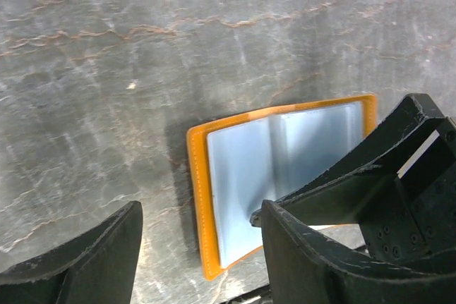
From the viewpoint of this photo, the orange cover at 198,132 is 190 millimetres away.
